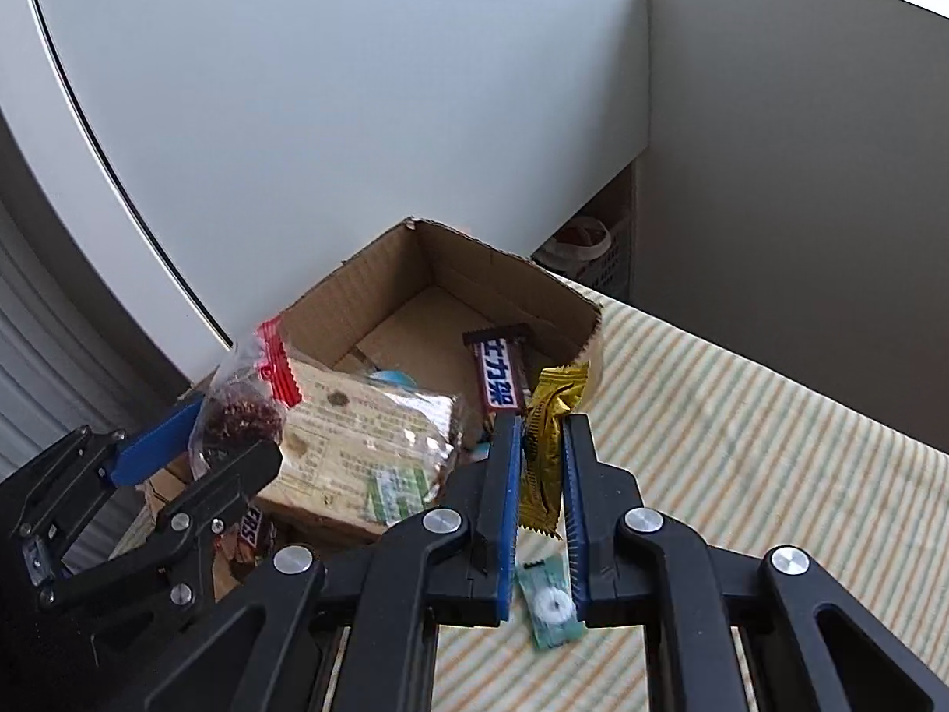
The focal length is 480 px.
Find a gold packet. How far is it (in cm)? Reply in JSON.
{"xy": [550, 437], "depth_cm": 11.4}
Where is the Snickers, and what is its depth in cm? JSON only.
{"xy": [499, 375], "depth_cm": 26.9}
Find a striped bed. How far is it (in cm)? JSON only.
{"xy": [805, 515], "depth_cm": 21.2}
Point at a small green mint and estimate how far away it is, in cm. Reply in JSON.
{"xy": [552, 608], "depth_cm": 19.9}
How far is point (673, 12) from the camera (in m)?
0.530
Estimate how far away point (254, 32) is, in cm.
22.0
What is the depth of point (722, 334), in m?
0.857
